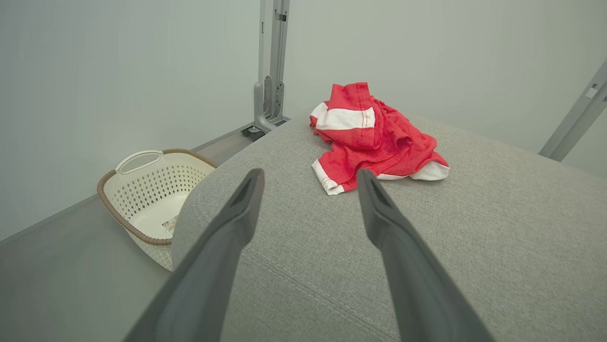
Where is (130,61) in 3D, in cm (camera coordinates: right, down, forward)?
(-37.3, -22.4, 48.1)

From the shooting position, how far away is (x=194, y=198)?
0.823ft

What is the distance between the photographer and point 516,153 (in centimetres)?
39.7

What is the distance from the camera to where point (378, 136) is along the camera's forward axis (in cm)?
31.2

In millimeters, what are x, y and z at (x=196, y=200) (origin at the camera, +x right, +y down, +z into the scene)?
(-115, 38, 247)

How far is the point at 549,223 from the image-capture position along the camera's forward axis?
25.5cm

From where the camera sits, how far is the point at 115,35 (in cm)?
44.0

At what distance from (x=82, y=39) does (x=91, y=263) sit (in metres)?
0.423

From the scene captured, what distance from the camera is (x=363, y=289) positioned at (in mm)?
191

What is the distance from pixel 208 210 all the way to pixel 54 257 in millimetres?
447

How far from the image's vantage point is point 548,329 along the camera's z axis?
171mm

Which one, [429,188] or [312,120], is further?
[312,120]

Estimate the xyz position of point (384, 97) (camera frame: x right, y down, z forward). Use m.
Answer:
(0.271, -0.228, 0.783)

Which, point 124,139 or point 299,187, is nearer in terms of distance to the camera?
point 299,187

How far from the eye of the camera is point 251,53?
2.530 feet

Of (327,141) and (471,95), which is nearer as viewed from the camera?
(327,141)

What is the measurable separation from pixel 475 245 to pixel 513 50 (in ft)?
2.117

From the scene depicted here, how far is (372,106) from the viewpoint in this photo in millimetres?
330

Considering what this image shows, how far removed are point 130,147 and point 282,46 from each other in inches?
23.11

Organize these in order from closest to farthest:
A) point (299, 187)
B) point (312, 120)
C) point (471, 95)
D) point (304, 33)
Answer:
point (299, 187) < point (312, 120) < point (471, 95) < point (304, 33)

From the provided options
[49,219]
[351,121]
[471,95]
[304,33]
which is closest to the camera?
[351,121]

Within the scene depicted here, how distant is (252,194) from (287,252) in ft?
0.447

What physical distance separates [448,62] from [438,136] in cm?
38.8
